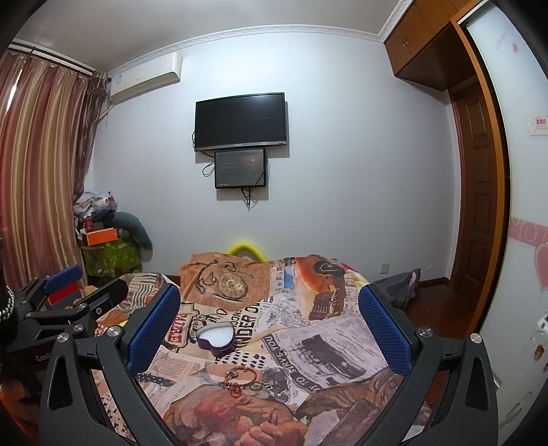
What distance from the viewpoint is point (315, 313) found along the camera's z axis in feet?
2.01

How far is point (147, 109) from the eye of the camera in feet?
5.14

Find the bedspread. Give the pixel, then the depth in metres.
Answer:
(325, 343), 0.425 metres

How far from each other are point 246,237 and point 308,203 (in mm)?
556

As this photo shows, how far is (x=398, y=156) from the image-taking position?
4.816 ft

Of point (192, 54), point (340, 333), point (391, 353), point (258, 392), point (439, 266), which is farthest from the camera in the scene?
point (439, 266)

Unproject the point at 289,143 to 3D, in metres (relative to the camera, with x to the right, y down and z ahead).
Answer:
(0.172, -0.636, 1.536)

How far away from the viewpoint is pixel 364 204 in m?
1.56

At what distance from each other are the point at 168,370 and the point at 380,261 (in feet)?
5.78

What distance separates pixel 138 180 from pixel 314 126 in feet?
5.32

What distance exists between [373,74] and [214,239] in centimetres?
205.6

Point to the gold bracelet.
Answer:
(241,375)

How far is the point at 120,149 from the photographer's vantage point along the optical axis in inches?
64.91

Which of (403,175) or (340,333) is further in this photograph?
(403,175)

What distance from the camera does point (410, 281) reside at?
1.33 meters

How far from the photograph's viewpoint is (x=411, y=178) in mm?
1485

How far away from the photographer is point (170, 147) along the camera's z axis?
1612mm

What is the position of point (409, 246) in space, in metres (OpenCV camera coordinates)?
(1.284, 0.174, 1.588)

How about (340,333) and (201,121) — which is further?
(201,121)
